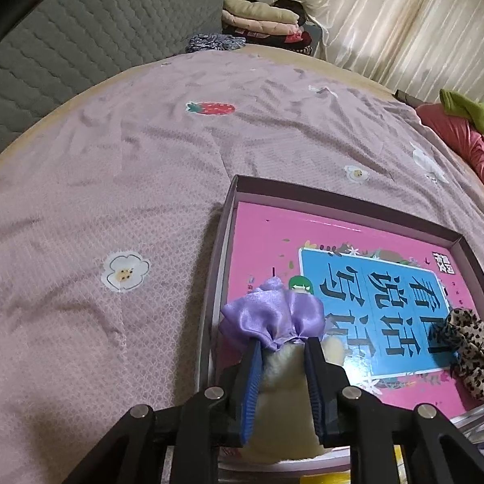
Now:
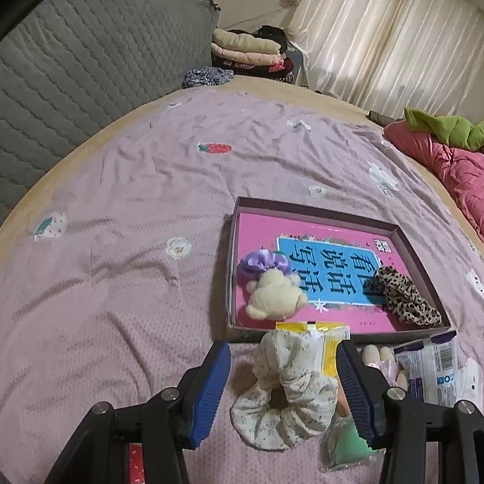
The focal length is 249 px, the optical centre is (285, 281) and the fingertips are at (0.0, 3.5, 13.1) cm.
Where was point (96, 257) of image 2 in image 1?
[9, 288]
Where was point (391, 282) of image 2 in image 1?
[473, 339]
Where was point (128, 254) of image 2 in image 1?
[44, 286]
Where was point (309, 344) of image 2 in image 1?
out of view
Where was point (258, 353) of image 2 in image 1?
out of view
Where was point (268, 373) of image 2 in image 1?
out of view
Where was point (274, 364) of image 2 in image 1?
out of view
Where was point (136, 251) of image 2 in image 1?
[56, 280]
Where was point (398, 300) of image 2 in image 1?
[474, 364]
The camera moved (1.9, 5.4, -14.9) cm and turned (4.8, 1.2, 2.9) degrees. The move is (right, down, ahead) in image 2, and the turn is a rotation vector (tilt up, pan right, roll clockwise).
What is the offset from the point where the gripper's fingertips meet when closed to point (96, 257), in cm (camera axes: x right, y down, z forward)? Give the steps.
Same point in image 1: (9, 288)
Lens distortion: too large to triangulate
Depth ~ 24.4 cm
Right of the camera ~ -23.5 cm
Down from the camera ~ -3.1 cm
From the fingertips = (right, down, depth) - fingertips = (-23.5, -3.1, 24.4) - (0.0, 3.5, 13.1) = (-23.5, -6.6, 11.3) cm
Between the fingers? no
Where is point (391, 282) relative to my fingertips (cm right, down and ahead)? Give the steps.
Same point in image 1: (473, 339)
Lens distortion: too large to triangulate
Depth ~ 31.4 cm
Right of the camera ~ 14.3 cm
Down from the camera ~ 0.1 cm
From the fingertips = (right, down, depth) - fingertips = (14.3, 0.1, 31.4) - (0.0, 3.5, 13.1) = (14.3, -3.4, 18.3) cm
Between the fingers? no
